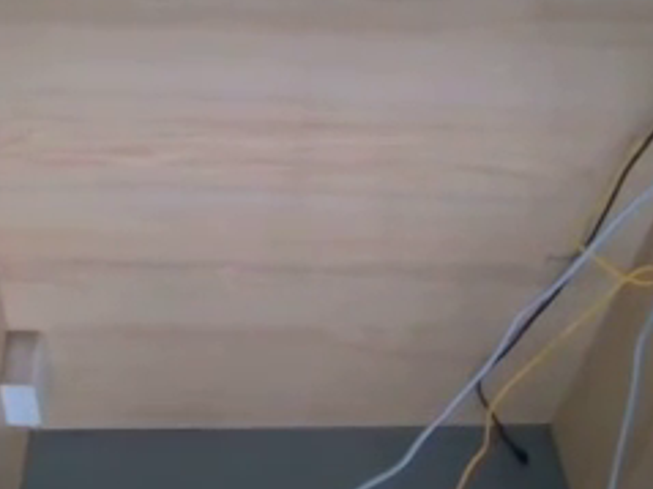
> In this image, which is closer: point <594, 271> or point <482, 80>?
point <482, 80>
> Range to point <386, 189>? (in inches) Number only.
37.9
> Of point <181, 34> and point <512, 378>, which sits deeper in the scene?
point <512, 378>
